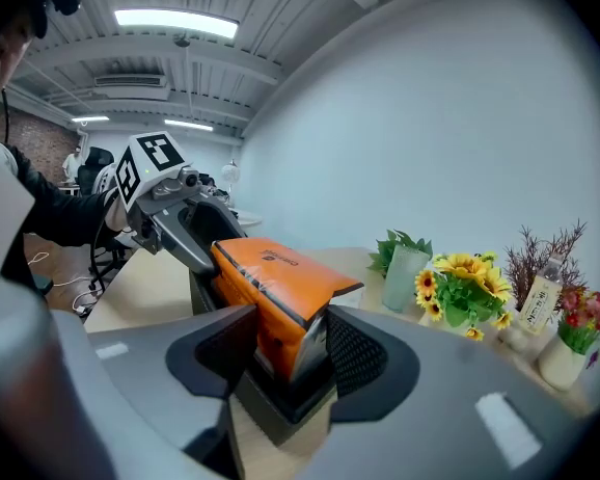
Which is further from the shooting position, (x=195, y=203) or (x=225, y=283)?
(x=195, y=203)

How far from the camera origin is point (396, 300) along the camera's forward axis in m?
0.309

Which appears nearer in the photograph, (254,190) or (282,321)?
(282,321)

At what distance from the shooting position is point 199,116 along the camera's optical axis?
3.318 m

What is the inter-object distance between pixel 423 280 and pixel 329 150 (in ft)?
4.201

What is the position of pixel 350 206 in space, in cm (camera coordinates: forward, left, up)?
(104.7, -35.2, 23.3)

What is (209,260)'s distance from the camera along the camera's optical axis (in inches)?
6.06

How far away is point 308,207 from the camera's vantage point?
4.731ft

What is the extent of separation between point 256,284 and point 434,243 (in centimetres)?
83.8

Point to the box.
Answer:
(274,409)

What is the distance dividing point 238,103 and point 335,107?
324.3 centimetres

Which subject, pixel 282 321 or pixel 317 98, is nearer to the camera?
pixel 282 321

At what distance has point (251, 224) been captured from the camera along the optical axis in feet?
3.404

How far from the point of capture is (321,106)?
3.978 feet

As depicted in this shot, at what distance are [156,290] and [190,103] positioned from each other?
12.855 ft

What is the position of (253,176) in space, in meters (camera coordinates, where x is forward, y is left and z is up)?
(2.849, 0.908, 1.253)

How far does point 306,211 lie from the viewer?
57.82 inches

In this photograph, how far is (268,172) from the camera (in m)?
2.249
